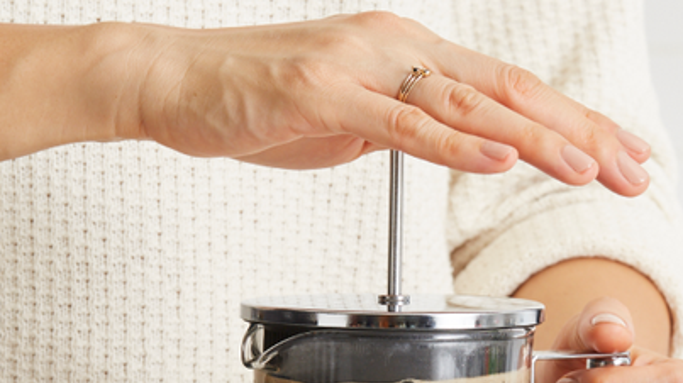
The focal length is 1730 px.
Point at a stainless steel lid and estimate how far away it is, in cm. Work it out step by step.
Position in the image: (394, 314)
Edges: (241, 310), (543, 314)
Size in pixels = √((543 - 241)² + (314 - 310)²) = 302 px
Physical size ≈ 10.2 cm
Depth = focal length · physical size / size in pixels = 1730 · 10.2 / 302 = 58.4 cm
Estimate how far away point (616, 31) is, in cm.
94.5
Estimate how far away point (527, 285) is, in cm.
91.2
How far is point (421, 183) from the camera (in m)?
0.892
